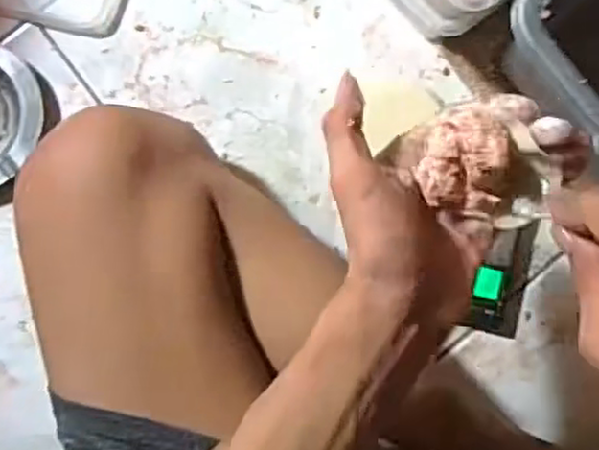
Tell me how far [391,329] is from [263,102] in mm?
243

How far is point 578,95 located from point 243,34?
25.6 cm

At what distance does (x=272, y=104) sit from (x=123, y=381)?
0.233m

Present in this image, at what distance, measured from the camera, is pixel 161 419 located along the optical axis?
408 millimetres

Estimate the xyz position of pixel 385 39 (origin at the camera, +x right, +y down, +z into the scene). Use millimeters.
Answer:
(69, -149, 527)

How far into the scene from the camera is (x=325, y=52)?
1.714ft

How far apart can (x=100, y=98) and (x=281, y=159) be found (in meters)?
0.148

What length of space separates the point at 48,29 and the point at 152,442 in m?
0.317

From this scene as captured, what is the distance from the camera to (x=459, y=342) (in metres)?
0.539

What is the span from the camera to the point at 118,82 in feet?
1.705

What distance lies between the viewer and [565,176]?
37.9 cm

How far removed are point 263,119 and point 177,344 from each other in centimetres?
19.5

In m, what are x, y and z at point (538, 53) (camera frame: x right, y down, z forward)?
(0.143, -0.104, 0.396)

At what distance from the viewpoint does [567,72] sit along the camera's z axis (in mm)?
393

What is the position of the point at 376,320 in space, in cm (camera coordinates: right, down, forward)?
(3.8, 4.5, 35.0)

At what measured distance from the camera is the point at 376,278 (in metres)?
0.346

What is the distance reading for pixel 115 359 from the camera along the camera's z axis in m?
0.407

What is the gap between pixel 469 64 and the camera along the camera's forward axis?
520 mm
